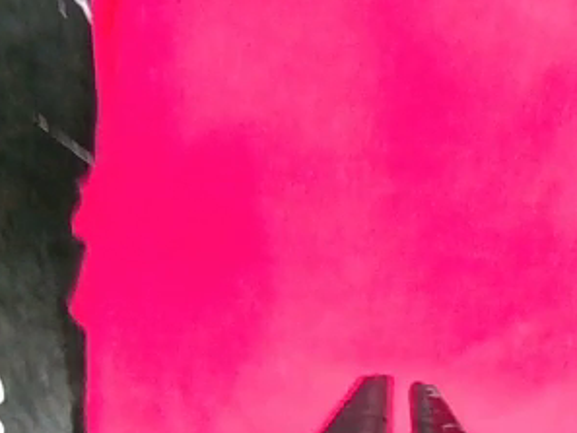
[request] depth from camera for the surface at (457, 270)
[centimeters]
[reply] About 23.4 cm from the camera.
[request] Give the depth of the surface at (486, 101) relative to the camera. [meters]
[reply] Approximately 0.243 m.
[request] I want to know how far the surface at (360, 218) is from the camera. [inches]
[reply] 9.0 in or so.
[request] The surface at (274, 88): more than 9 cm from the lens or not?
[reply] yes
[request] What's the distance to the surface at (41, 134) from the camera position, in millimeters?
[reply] The depth is 234 mm.
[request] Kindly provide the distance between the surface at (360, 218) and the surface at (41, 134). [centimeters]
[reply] Around 9.4 cm, point to point.
